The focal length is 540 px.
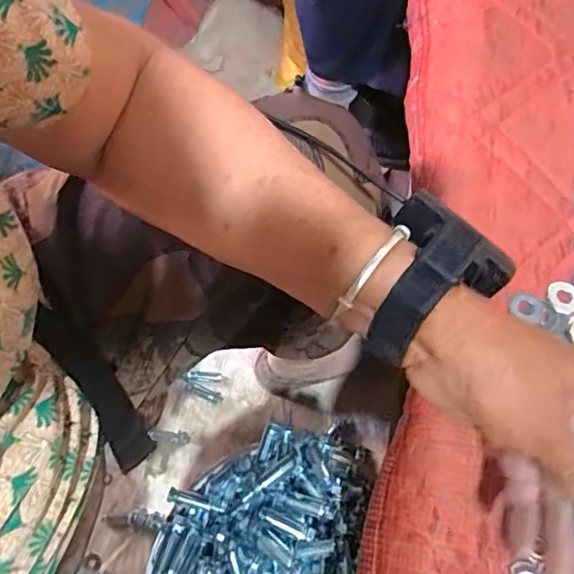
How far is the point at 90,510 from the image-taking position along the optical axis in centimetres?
41.4

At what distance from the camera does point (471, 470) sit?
31.5 centimetres

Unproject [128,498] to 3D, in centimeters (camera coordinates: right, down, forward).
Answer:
(-20.8, 27.7, 76.7)

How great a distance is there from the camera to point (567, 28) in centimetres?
40.7

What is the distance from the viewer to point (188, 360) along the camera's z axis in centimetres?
44.5

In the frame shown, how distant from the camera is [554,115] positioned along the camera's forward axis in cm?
38.7

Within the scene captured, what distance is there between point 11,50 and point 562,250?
1.117 ft

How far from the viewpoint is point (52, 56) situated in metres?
0.259

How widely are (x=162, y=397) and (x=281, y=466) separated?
1.175ft

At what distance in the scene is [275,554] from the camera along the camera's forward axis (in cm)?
46.7

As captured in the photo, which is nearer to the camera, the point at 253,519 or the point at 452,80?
the point at 452,80

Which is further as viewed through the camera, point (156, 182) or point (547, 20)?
point (547, 20)

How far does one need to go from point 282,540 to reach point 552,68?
438 mm

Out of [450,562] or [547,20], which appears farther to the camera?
[547,20]

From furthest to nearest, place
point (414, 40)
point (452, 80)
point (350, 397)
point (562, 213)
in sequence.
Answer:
point (350, 397) > point (414, 40) > point (452, 80) > point (562, 213)

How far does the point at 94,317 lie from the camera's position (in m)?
0.403

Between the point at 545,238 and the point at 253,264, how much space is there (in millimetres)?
203

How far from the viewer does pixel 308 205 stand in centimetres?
28.6

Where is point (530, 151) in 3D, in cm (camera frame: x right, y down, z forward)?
(17.8, -9.8, 37.9)

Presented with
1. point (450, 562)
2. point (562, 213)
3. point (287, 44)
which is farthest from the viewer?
point (287, 44)

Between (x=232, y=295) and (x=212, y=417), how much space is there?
44.4 centimetres

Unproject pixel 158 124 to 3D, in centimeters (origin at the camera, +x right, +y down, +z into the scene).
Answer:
(-7.0, -9.0, 29.8)

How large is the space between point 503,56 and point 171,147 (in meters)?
0.275
